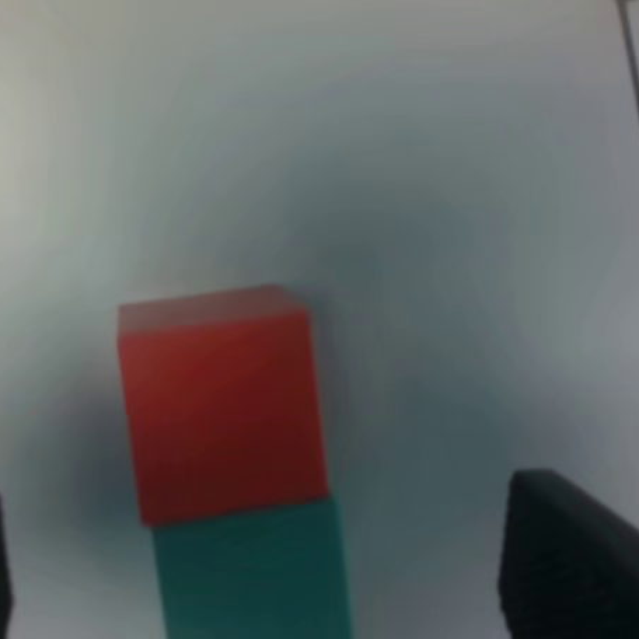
**Along the approach axis only, how far from the fingertips to the red block at <219, 401>? (in cm) Answer in a sentence.**
The gripper's remaining advance to be level with the red block at <219, 401> is 6 cm.

